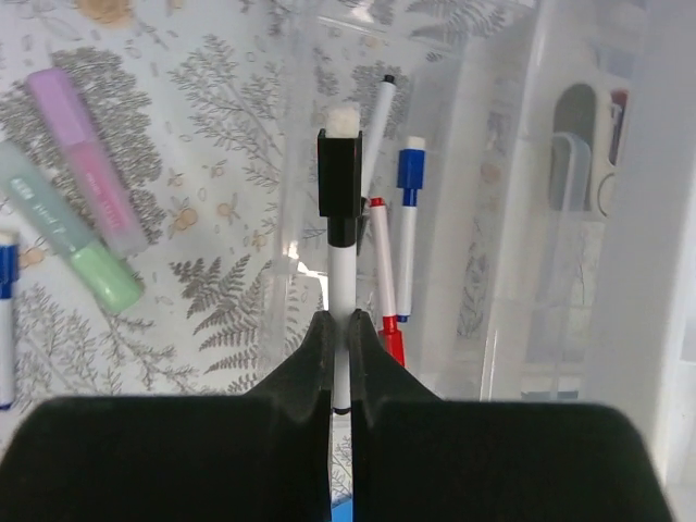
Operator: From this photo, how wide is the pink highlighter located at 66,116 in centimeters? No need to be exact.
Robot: 2 cm or so.
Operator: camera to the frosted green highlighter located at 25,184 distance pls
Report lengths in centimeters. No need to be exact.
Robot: Around 25 cm.
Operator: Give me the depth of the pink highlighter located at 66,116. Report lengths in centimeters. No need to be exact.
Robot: About 25 cm.
